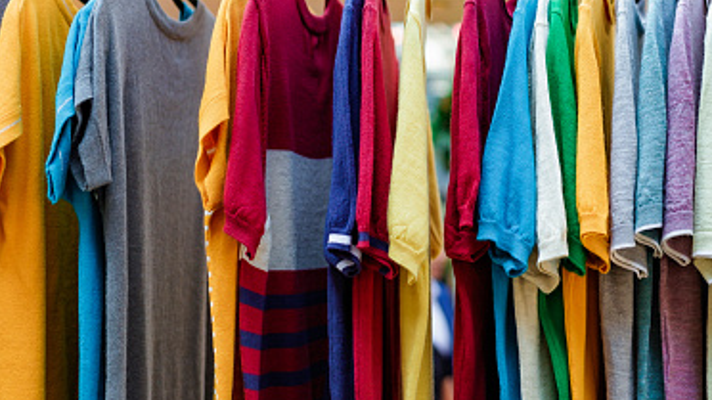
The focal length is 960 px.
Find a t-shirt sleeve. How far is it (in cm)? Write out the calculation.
Position in the image: (592, 148)
Edges: (582, 6), (601, 272)
Size in pixels = √((601 − 582)² + (272 − 6)²) = 267 px
Physical size ≈ 23.0 cm
Distance = focal length × physical size / size in pixels = 960 × 23.0 / 267 = 82.7 cm
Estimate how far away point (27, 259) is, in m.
0.85
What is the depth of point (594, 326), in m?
0.88
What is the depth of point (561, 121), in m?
0.86
